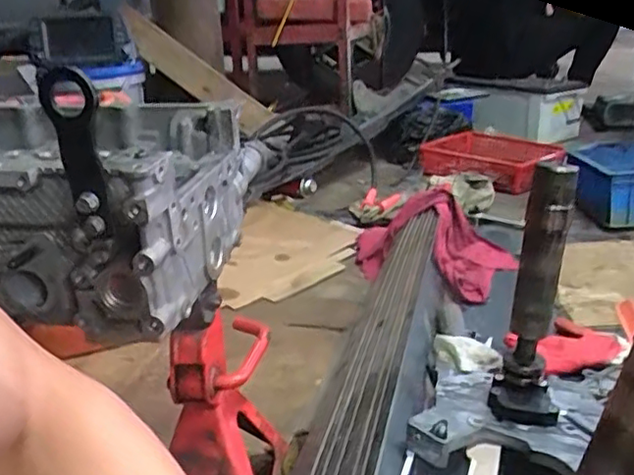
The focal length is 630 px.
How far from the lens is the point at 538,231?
0.72 meters

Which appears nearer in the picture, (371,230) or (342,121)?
(371,230)

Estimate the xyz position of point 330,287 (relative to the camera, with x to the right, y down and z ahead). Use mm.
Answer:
(26, 99, 1263)

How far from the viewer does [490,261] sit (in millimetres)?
1291

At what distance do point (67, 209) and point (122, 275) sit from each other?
76 millimetres

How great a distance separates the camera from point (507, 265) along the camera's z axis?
1.28 m

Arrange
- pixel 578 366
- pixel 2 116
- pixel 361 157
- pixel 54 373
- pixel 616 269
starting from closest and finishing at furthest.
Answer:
pixel 54 373 < pixel 2 116 < pixel 578 366 < pixel 616 269 < pixel 361 157

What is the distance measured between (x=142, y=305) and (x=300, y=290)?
2.383ft

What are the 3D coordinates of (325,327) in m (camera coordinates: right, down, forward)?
(0.014, 0.153, 1.080)

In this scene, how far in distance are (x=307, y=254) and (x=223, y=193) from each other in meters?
0.69

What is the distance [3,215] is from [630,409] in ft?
1.65

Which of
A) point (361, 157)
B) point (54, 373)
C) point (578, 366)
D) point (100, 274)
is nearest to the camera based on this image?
point (54, 373)

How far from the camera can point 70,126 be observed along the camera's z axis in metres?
0.44

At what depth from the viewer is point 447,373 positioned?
808 mm

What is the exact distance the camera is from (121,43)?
2.37 metres

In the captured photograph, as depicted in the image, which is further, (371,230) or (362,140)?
(362,140)

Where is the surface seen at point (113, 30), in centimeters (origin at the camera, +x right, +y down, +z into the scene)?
(-78.6, -79.7, 244.2)

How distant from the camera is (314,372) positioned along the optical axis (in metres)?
0.97

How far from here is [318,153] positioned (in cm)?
201.8

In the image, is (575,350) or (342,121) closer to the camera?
(575,350)

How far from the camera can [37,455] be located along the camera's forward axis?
0.33 m

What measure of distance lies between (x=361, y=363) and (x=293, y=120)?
74.94 inches

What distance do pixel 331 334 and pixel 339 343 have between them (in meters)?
0.03
